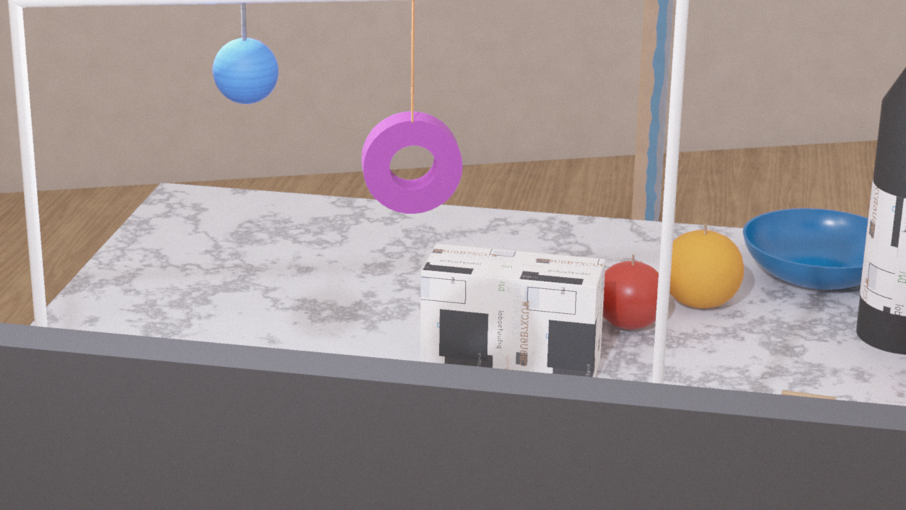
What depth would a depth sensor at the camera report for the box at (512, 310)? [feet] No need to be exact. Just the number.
5

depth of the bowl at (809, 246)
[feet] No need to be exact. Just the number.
6

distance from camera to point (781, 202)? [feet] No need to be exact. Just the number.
15

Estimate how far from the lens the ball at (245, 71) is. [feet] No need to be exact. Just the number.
4

